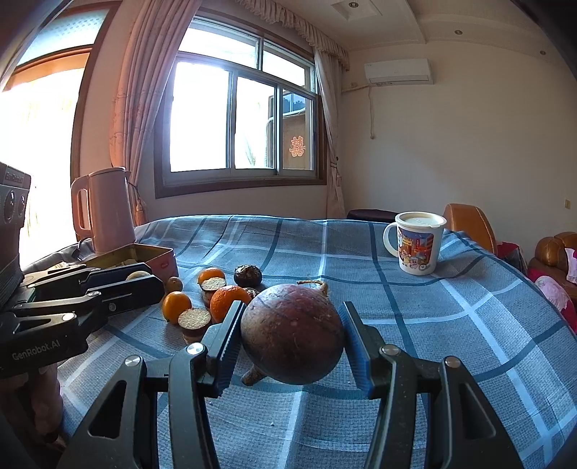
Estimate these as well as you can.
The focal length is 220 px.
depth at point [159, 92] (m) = 0.86
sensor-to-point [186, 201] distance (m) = 1.31
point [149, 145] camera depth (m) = 1.01
